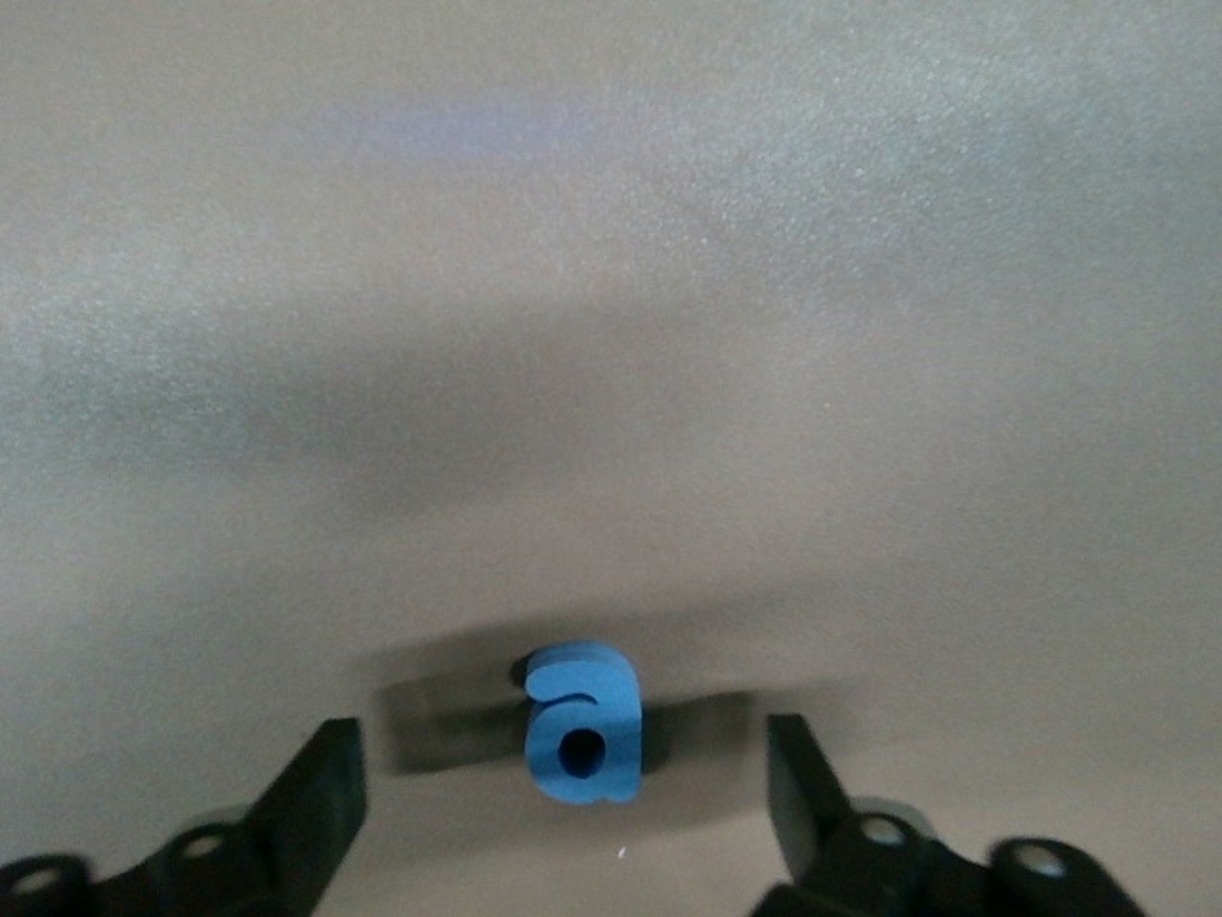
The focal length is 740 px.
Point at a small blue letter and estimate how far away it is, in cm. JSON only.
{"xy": [583, 736], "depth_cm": 15.7}
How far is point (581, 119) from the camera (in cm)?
13.1
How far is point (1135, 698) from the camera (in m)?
0.16
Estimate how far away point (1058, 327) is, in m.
0.14
